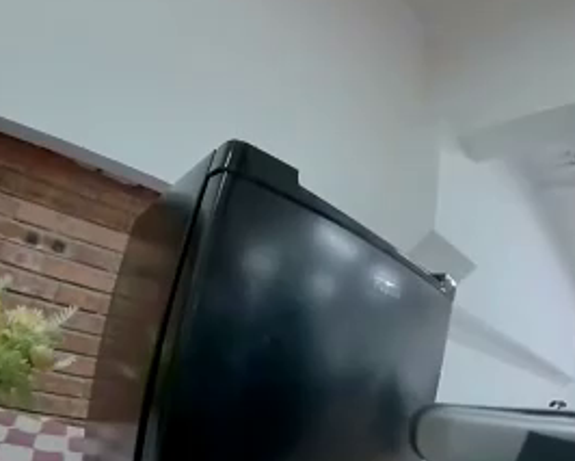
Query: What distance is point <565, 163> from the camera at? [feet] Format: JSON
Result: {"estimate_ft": 7.6}
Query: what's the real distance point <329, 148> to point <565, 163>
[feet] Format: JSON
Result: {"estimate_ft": 8.2}
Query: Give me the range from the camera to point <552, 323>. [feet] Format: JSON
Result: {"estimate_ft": 8.7}
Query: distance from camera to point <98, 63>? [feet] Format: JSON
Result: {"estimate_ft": 2.7}
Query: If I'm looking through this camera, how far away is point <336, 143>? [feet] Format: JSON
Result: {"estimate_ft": 4.2}
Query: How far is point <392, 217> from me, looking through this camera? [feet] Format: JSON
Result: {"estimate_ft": 4.5}
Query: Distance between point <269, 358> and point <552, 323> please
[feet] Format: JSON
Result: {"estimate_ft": 12.2}
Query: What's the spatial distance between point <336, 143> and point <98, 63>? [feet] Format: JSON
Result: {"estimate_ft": 2.7}
